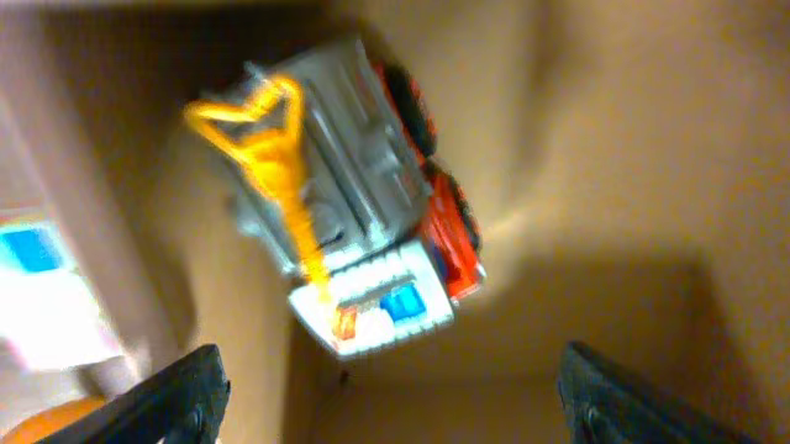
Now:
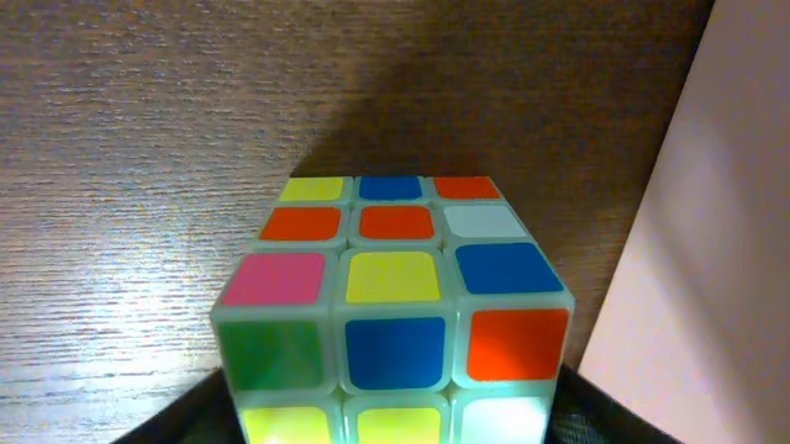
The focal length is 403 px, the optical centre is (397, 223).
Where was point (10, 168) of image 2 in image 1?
out of view
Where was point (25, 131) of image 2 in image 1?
out of view
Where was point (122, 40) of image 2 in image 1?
out of view
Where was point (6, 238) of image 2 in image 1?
out of view
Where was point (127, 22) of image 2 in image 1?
out of view
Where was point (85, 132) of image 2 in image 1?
out of view
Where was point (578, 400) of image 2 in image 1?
on the gripper
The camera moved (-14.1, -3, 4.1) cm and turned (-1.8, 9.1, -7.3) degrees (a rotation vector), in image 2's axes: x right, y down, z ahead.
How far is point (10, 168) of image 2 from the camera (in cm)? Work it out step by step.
In image 1: out of view, so can't triangulate
Depth ≈ 10.6 cm
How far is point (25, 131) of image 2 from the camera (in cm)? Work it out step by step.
In image 1: out of view, so can't triangulate
Depth ≈ 10.1 cm
